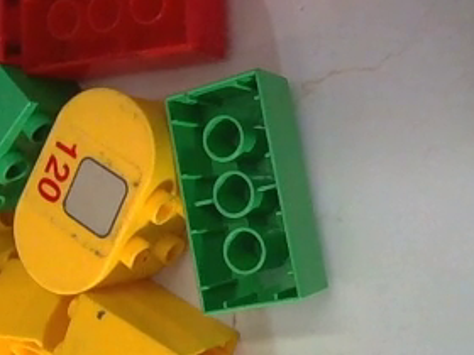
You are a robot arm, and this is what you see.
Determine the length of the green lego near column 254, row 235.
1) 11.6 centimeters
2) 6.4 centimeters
2

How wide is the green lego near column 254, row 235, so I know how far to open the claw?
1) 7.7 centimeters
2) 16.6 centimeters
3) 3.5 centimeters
3

